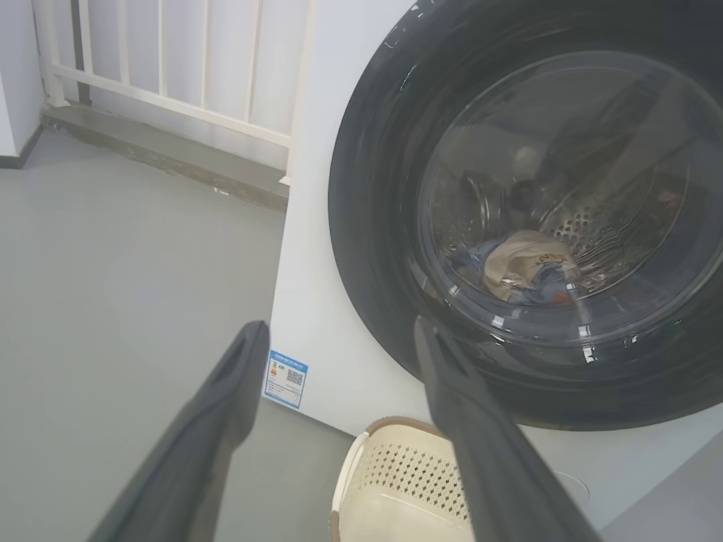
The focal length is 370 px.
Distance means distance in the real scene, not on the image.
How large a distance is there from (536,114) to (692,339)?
27.6 cm

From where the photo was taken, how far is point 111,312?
755 mm

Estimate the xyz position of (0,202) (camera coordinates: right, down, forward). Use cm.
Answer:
(-104.8, -20.3, 100.9)

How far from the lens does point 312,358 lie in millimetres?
566

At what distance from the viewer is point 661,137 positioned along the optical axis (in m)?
0.334

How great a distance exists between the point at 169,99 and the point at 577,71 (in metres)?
1.489

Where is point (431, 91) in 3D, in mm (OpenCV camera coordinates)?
(67, -170, 355)

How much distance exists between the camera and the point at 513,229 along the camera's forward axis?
48.2 centimetres

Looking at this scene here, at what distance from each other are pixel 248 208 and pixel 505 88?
1.115 metres

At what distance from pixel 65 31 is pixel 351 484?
1.971 meters

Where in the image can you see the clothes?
(525, 267)

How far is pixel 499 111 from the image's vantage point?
37.2 cm

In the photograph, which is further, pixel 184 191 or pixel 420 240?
pixel 184 191

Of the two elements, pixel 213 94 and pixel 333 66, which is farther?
pixel 213 94

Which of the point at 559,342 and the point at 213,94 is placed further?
the point at 213,94

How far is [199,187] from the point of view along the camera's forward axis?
137.3 cm

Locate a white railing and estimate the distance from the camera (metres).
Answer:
[163, 60], 1.331 metres

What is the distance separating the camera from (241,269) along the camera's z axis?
3.327 feet

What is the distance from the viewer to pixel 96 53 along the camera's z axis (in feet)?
4.716
